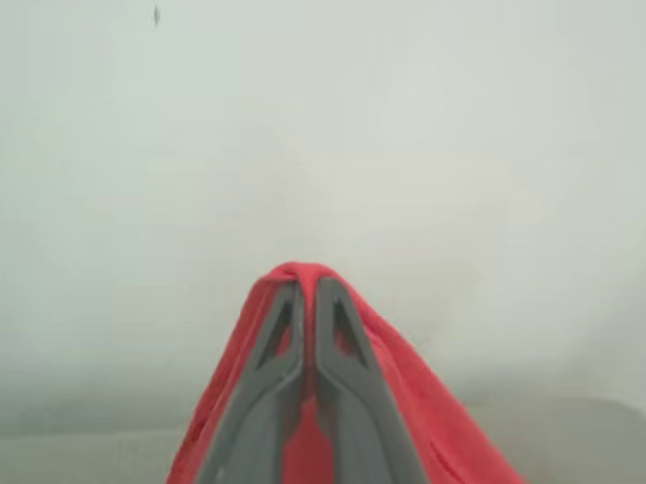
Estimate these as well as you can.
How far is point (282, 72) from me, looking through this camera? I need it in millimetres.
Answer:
Its depth is about 352 millimetres.
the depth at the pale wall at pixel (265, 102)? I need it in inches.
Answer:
14 inches, roughly.
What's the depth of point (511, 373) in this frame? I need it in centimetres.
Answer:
I'd estimate 69 centimetres.
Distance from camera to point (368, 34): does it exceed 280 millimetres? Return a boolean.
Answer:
true
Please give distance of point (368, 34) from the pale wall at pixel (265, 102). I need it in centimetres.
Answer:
Around 9 centimetres, point to point.
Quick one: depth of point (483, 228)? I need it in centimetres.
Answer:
The depth is 51 centimetres.
